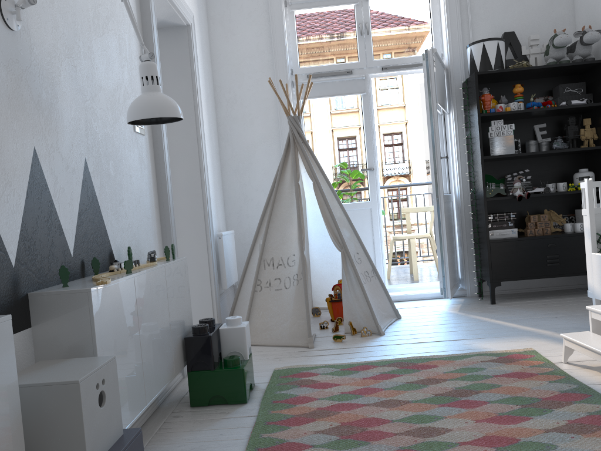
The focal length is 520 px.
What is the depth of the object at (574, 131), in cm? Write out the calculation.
Endpoints: (573, 116), (571, 148)
Actual size ≈ 23.8 cm
Size in pixels = √((573 - 571)² + (148 - 116)²) = 32 px
Depth = focal length × actual size / size in pixels = 520 × 23.8 / 32 = 386.8 cm
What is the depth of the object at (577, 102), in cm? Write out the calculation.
Endpoints: (559, 104), (592, 102)
Actual size ≈ 24.0 cm
Size in pixels = √((592 - 559)² + (104 - 102)²) = 33 px
Depth = focal length × actual size / size in pixels = 520 × 24.0 / 33 = 378.2 cm
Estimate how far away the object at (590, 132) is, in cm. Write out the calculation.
Endpoints: (587, 118), (590, 146)
Actual size ≈ 21.0 cm
Size in pixels = √((590 - 587)² + (146 - 118)²) = 28 px
Depth = focal length × actual size / size in pixels = 520 × 21.0 / 28 = 390.0 cm
